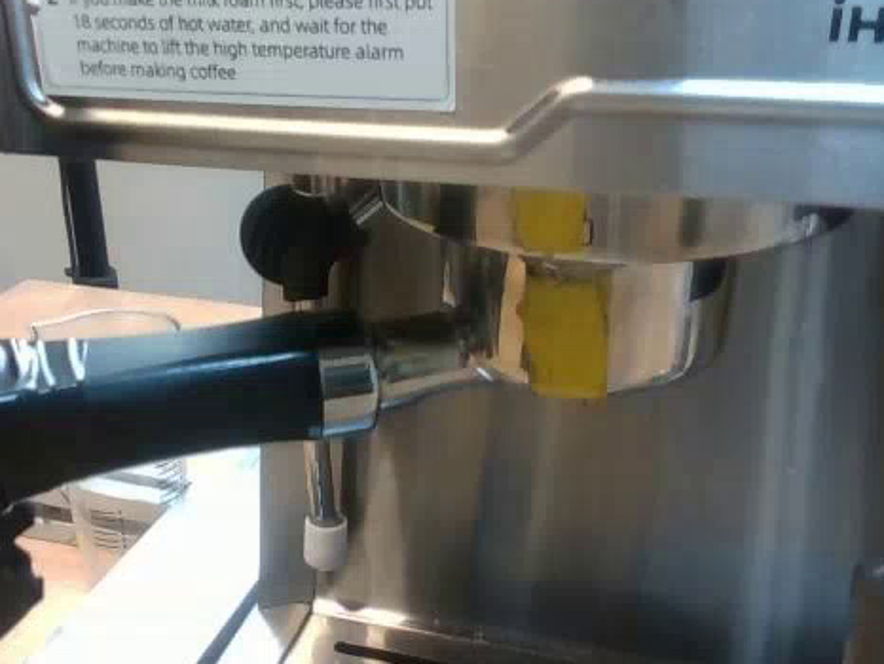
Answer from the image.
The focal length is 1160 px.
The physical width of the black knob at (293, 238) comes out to 3 cm.
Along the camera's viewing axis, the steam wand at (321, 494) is 34 cm out.
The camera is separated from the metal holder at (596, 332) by 22 cm.
